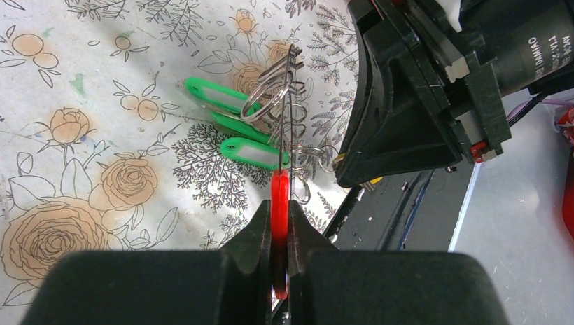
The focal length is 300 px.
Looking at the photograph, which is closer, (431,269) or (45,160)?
(431,269)

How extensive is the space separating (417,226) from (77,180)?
266mm

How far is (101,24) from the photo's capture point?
0.554ft

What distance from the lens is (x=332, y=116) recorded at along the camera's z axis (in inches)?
10.02

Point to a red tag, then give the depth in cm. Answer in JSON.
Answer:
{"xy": [279, 200], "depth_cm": 10.1}

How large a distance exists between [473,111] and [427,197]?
0.18 metres

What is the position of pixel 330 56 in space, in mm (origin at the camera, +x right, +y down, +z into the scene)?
(39, -95, 270)

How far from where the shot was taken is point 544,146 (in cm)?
52.0

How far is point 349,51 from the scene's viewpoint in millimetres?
287

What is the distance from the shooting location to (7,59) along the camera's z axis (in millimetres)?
142

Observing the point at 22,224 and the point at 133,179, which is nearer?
the point at 22,224

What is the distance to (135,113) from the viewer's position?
0.552 feet

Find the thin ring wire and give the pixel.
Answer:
[286, 127]

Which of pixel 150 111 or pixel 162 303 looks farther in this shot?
pixel 150 111

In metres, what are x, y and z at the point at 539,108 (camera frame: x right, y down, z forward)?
(0.467, -0.099, 0.551)

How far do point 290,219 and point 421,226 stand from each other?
214 millimetres

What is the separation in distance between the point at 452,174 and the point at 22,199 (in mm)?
361

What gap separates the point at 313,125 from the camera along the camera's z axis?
9.47 inches

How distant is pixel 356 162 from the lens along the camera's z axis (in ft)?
0.64
